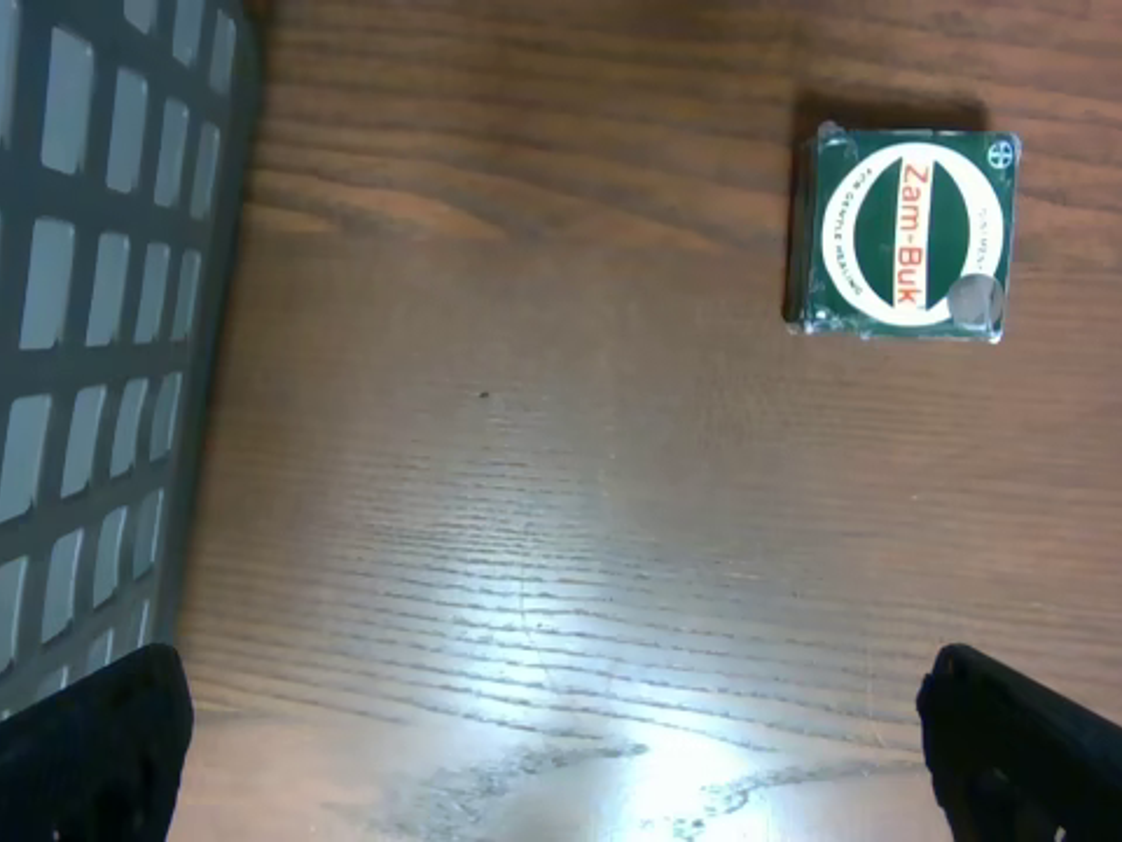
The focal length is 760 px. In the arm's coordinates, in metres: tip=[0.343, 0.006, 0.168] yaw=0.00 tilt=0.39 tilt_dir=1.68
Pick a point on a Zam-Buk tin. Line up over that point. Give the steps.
Zam-Buk tin: pixel (905, 235)
Going straight down, the gripper lands at: (567, 483)
Offset right in the picture ≈ 0.104 m
Offset up in the picture ≈ 0.082 m
Picture right, in the arm's axes = (cos(yaw), sin(yaw)) = (cos(0.00), sin(0.00)) = (1.000, 0.000)
Picture up, in the arm's axes = (-sin(yaw), cos(yaw)) = (0.000, 1.000)
Move = offset right × picture right + offset up × picture up = 0.104 × (1.000, 0.000) + 0.082 × (0.000, 1.000) = (0.104, 0.082) m
New position = tip + move = (0.343, 0.006) + (0.104, 0.082) = (0.447, 0.088) m
Length of the move = √(0.104² + 0.082²) = 0.132 m
Already lined up (within 0.02 m)? 0.132 ≥ 0.02, so no
